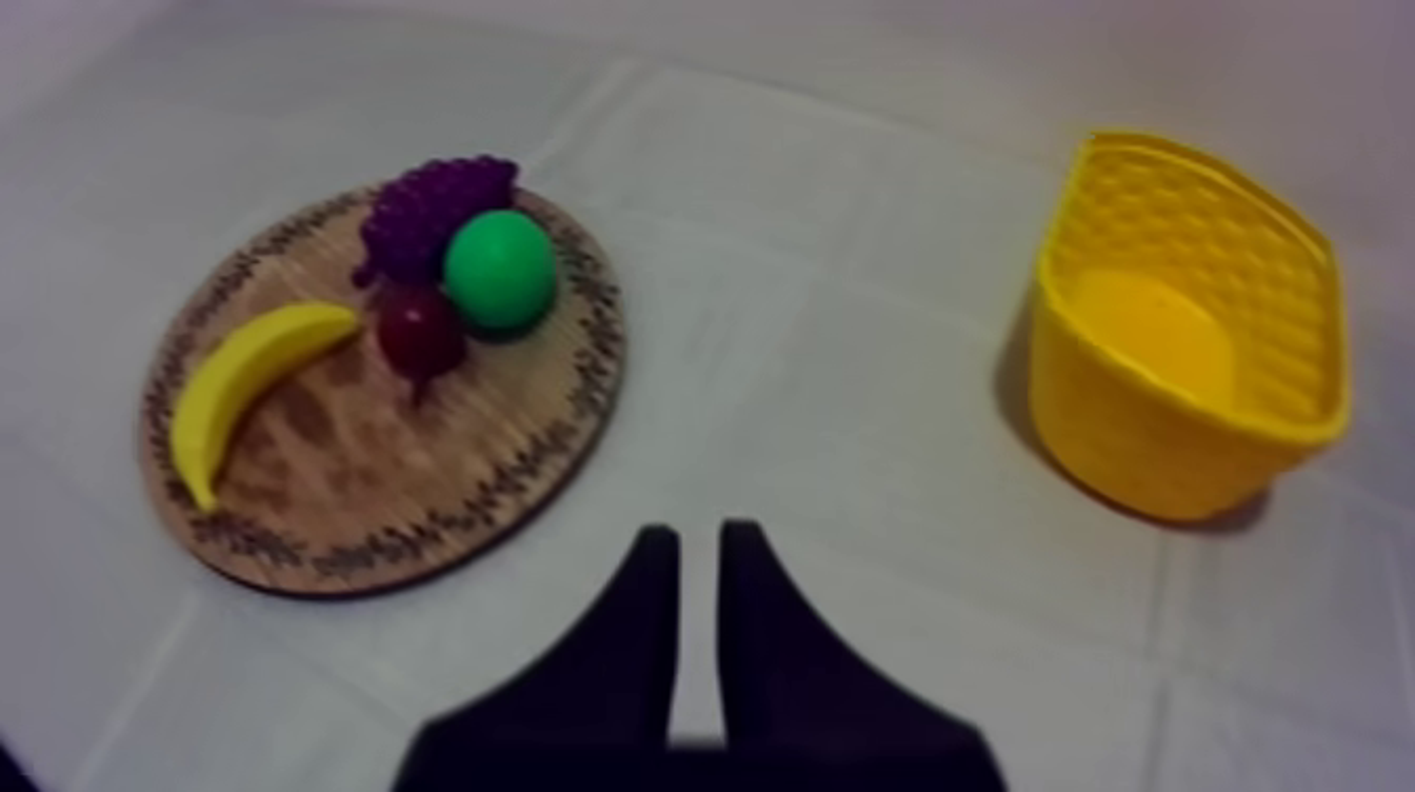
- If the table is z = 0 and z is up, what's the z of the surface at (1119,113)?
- It's 5.6 cm up.
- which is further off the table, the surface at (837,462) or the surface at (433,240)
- It's the surface at (433,240).
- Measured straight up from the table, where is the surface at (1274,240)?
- Its height is 8.2 cm.
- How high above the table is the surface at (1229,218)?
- Its height is 7.7 cm.
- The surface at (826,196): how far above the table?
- It's 0.0 cm up.
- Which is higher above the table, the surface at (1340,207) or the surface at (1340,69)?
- It's the surface at (1340,69).
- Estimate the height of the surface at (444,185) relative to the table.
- Its height is 5.2 cm.
